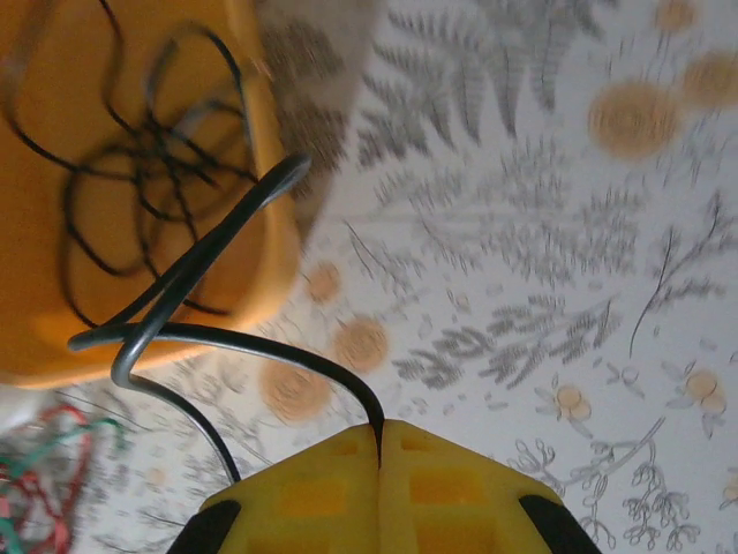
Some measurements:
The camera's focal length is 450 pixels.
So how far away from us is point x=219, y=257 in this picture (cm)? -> 24.8 centimeters, roughly.
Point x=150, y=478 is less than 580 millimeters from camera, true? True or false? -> True
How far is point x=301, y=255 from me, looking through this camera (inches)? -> It's roughly 9.6 inches from the lens.
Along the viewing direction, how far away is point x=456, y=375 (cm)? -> 22.3 centimeters from the camera.
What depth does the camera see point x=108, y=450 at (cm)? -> Looks like 25.4 centimeters.
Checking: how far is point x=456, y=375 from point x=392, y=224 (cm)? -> Straight line: 8.3 centimeters.
